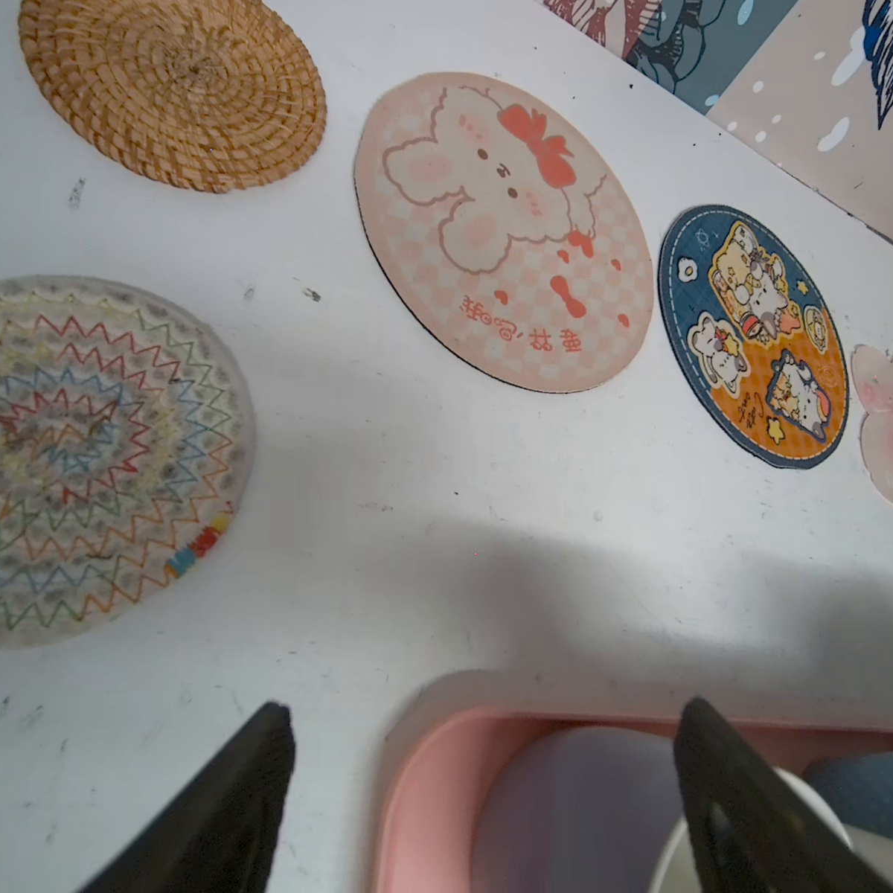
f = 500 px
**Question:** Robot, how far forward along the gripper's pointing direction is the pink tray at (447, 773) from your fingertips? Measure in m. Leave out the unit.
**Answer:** 0.045

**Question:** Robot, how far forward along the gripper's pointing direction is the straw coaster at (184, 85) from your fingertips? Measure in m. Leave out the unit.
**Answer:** 0.179

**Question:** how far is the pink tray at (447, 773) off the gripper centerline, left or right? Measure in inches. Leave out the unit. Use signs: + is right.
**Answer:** -0.5

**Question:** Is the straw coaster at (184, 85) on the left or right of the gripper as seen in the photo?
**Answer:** left

